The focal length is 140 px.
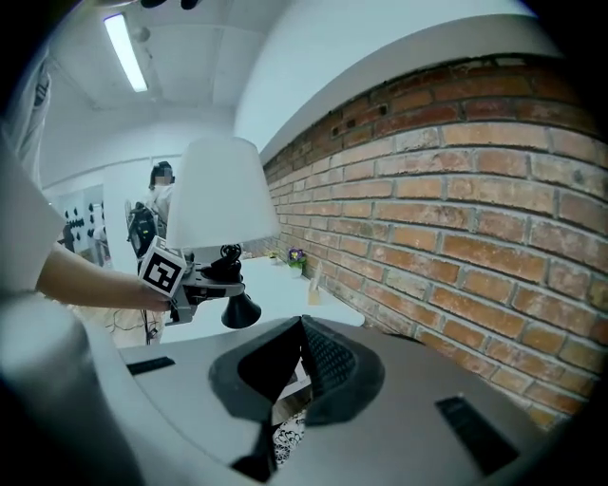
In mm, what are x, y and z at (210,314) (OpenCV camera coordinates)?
(-312, 235, 401)

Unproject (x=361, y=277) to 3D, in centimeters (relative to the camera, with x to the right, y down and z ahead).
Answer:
(18.2, 10.6, 43.2)

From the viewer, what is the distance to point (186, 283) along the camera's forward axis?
0.649 ft

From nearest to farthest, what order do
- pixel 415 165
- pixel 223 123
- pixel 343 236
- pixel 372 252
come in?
pixel 415 165 < pixel 372 252 < pixel 343 236 < pixel 223 123

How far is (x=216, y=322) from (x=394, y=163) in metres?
0.673

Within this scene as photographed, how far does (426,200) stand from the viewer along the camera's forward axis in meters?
0.255

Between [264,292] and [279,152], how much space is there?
2.766 ft

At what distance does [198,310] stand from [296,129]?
0.805 m

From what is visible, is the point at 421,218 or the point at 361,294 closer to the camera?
the point at 421,218

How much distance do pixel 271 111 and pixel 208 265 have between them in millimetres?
780

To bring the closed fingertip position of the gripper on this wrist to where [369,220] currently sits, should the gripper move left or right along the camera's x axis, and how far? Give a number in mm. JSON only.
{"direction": "right", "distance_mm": 194}

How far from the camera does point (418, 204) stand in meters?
0.271

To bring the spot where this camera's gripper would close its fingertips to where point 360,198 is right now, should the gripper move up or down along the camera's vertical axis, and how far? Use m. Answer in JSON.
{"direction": "up", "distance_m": 0.190}

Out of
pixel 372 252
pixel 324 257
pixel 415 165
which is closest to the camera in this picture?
pixel 415 165

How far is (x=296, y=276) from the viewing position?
693 mm

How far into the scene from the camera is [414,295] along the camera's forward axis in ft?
0.956

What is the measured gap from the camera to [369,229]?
394 millimetres

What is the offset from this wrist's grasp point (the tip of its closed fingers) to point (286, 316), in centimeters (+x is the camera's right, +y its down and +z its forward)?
(-5.0, 17.9, 32.4)

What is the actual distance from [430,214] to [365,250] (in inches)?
8.06

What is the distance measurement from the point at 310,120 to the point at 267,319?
72.3cm

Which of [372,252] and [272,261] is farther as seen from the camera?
[272,261]

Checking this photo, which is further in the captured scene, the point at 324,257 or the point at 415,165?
the point at 324,257

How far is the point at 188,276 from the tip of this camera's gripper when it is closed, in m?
0.229

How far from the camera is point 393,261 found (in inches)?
13.29

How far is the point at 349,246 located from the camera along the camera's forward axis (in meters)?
0.466

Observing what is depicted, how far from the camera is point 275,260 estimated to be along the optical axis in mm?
880

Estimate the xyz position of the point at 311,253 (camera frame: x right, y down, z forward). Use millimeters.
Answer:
(32, 45, 661)
